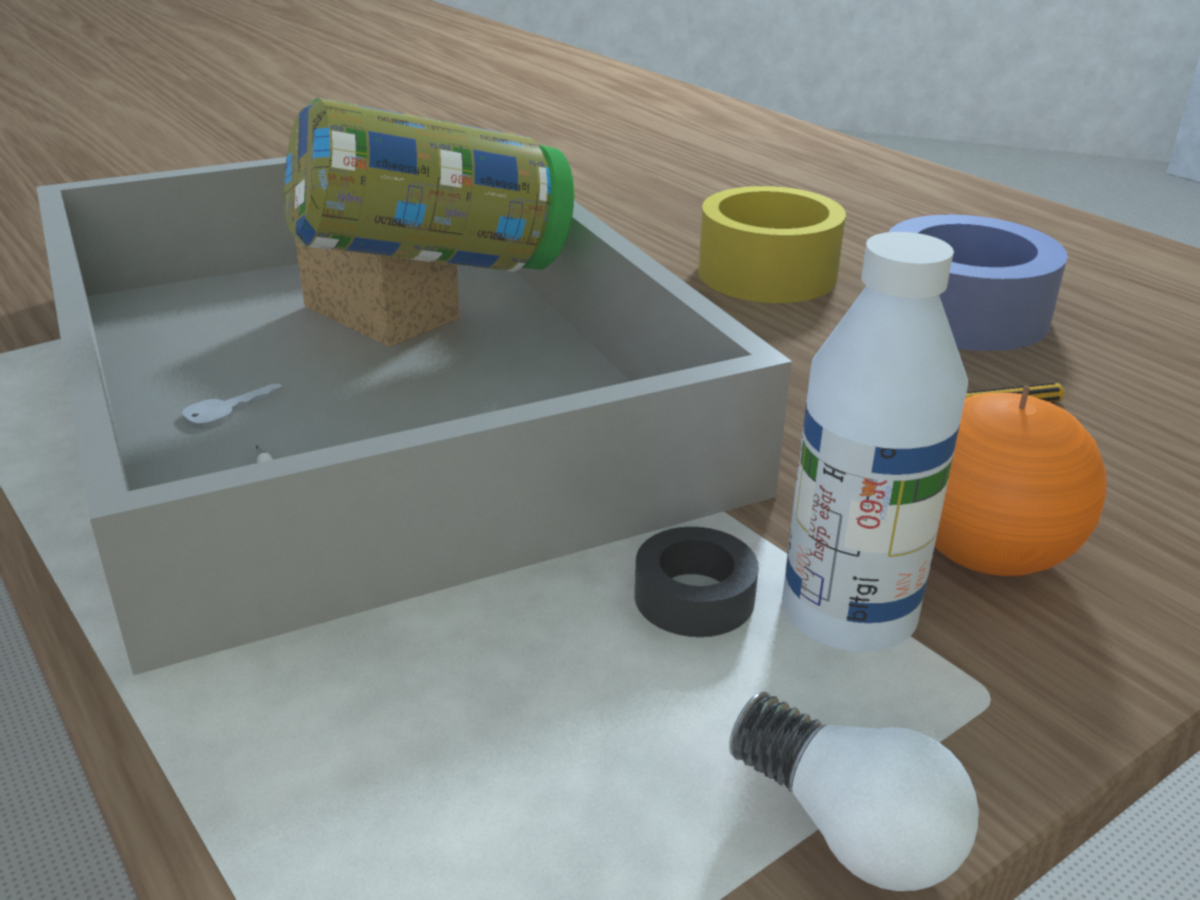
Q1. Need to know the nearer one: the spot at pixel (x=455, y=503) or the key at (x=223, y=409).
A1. the spot at pixel (x=455, y=503)

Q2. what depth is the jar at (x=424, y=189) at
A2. 58.9 cm

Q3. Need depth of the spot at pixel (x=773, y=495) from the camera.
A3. 54.9 cm

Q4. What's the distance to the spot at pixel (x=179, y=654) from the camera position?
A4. 44.3 cm

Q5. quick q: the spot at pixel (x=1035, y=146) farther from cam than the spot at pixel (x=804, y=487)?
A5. yes

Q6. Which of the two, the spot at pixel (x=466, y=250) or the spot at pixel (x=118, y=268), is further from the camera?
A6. the spot at pixel (x=118, y=268)

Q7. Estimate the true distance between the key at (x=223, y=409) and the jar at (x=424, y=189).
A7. 16.1 cm

